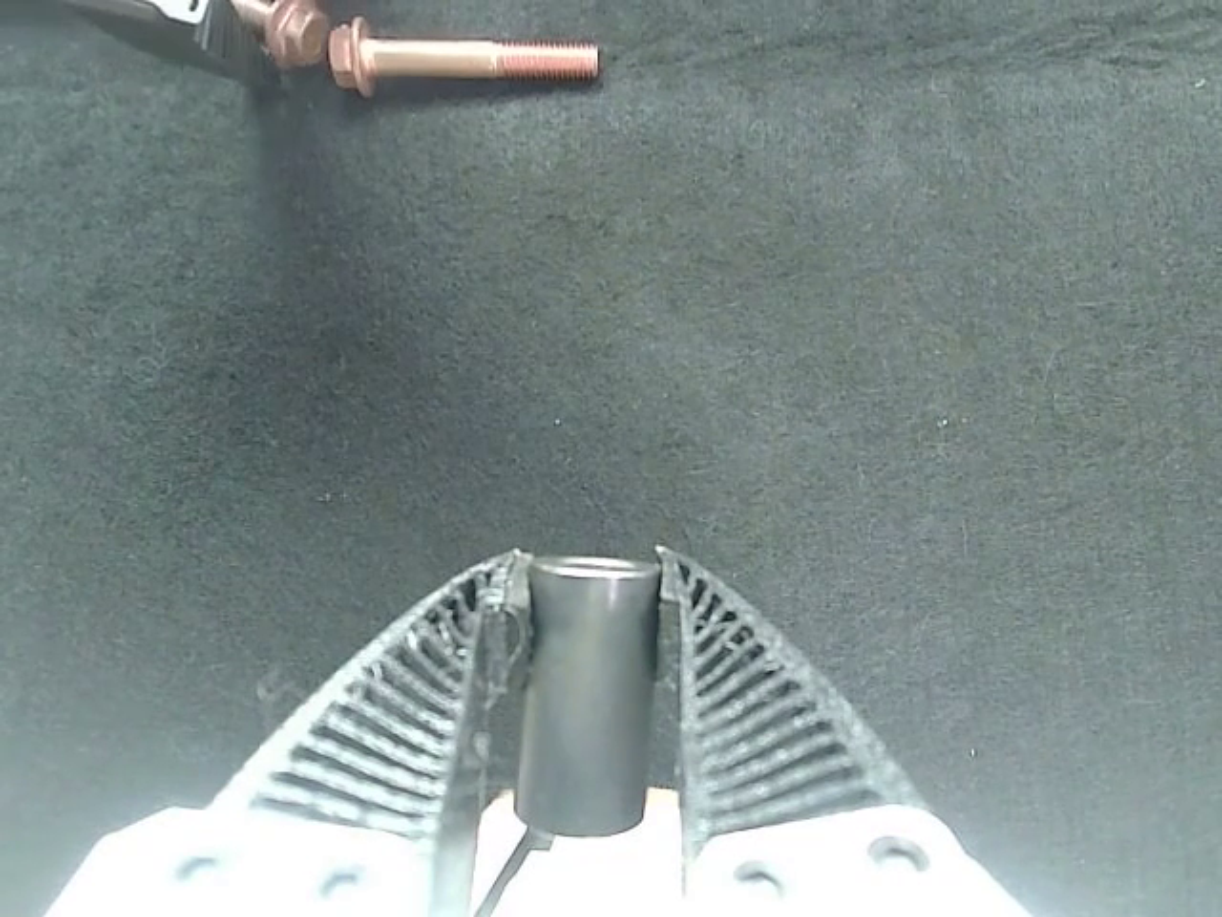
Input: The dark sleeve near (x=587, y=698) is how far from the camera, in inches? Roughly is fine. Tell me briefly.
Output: The distance from the camera to the dark sleeve near (x=587, y=698) is 5 inches.
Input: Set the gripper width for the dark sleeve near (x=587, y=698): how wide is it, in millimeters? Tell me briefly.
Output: The dark sleeve near (x=587, y=698) has a width of 18 millimeters.
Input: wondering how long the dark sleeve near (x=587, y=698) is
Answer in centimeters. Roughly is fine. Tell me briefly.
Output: The estimate for the length of the dark sleeve near (x=587, y=698) is 4 centimeters.
